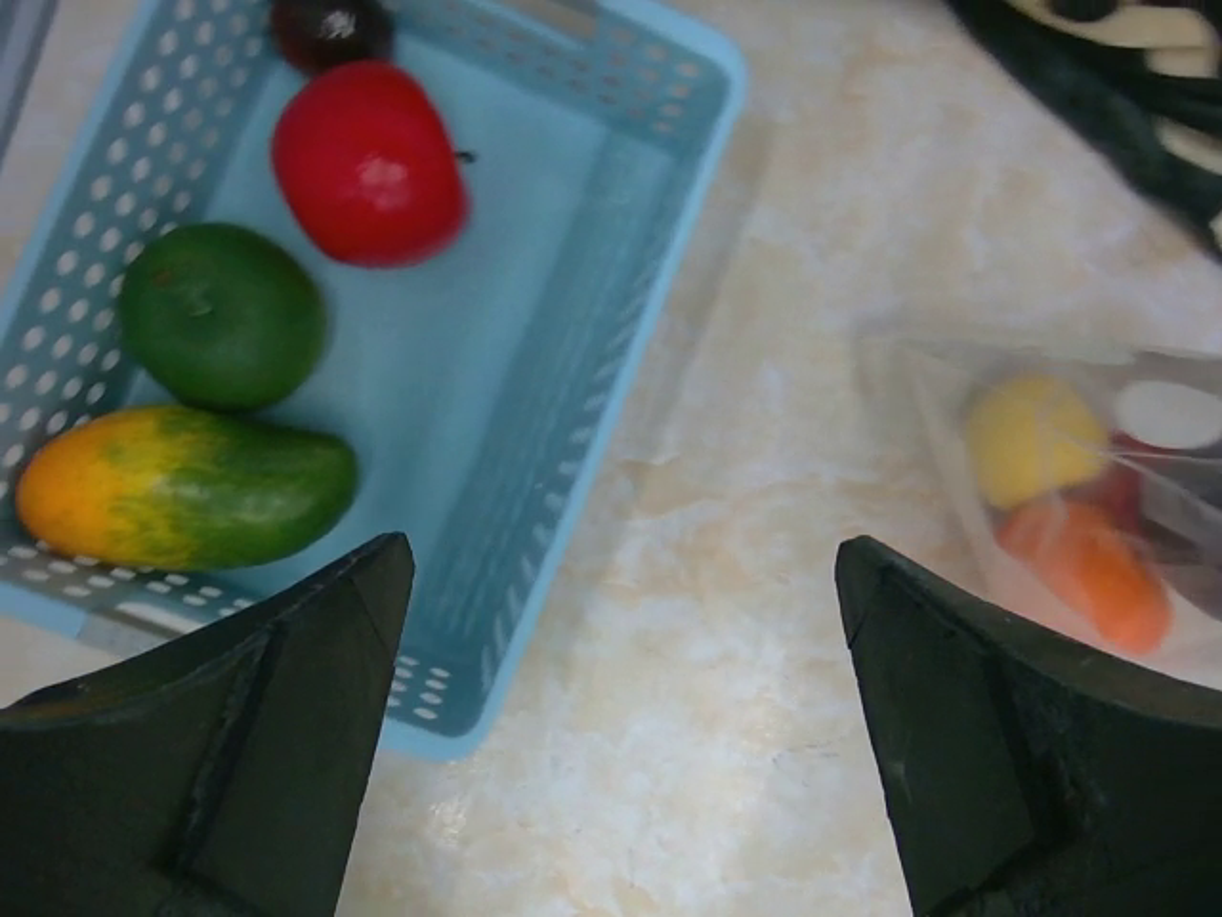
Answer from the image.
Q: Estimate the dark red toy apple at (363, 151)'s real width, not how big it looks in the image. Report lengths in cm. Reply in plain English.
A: About 6.6 centimeters.
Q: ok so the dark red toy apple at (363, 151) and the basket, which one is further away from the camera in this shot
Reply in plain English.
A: The basket.
